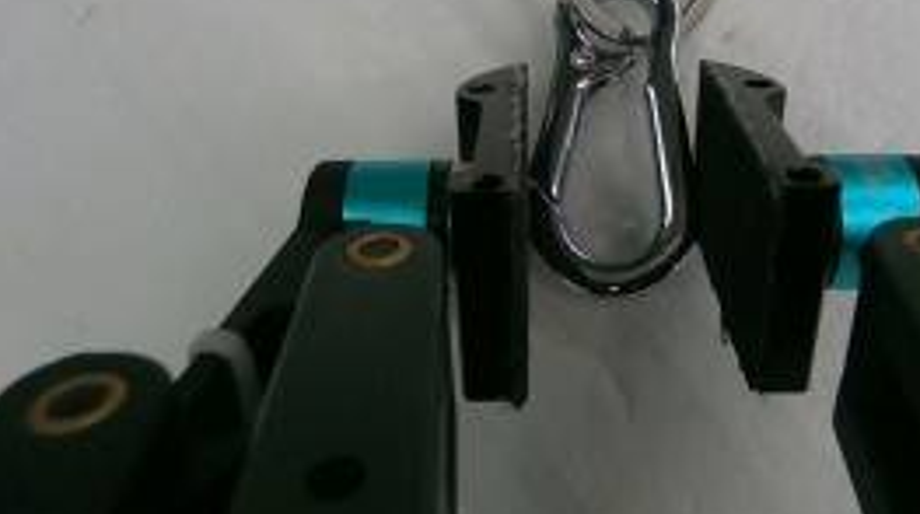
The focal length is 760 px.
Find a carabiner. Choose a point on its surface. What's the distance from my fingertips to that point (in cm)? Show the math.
Where the fingertips would meet: pixel (611, 215), depth ≈ 11.2 cm
Carabiner: pixel (592, 64), depth ≈ 10.2 cm
Ahead = object depth - fingertip depth = 10.2 - 11.2 = -1.0 cm
Right of the fingertips ≈ -0.3 cm
Down from the fingertips ≈ -2.1 cm
Straight-line distance = √(ahead² + right² + down²) = √((-1.0)² + (-0.3)² + (-2.1)²) = 2.3 cm
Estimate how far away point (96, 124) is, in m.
0.116
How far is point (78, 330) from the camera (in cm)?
10.8
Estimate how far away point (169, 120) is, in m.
0.116
